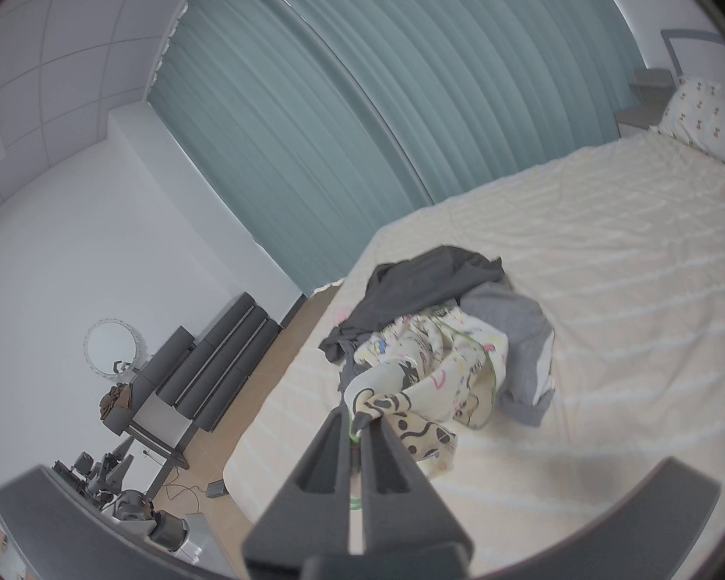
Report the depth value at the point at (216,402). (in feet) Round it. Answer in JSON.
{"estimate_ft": 5}
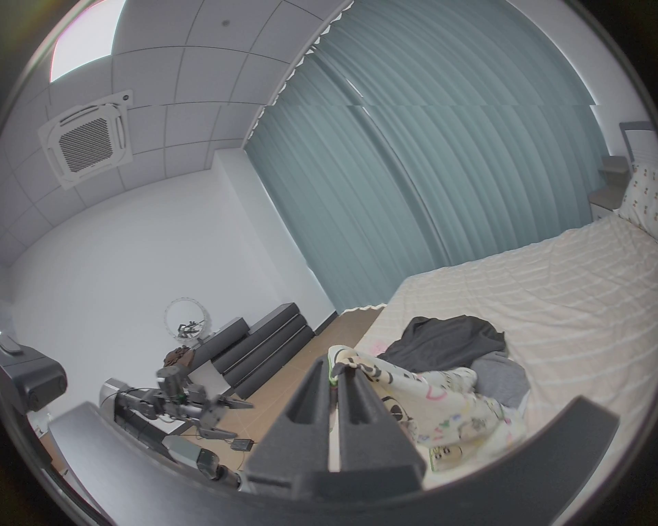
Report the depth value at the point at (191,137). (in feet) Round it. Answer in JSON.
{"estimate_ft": 5}
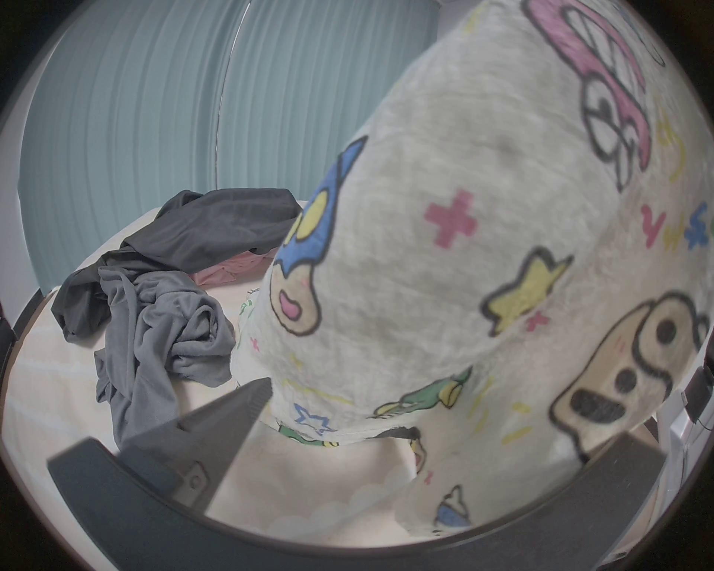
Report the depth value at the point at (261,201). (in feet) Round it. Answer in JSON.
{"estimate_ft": 1}
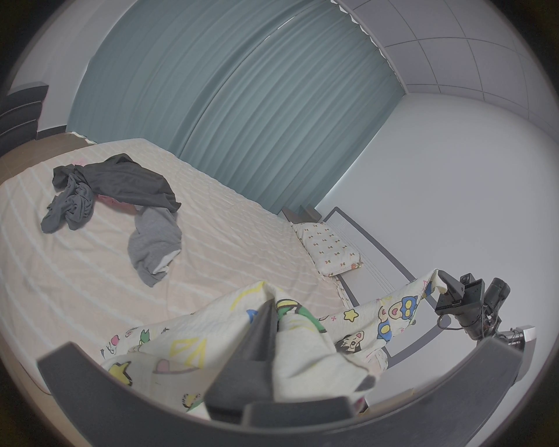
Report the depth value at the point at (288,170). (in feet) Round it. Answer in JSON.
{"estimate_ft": 5}
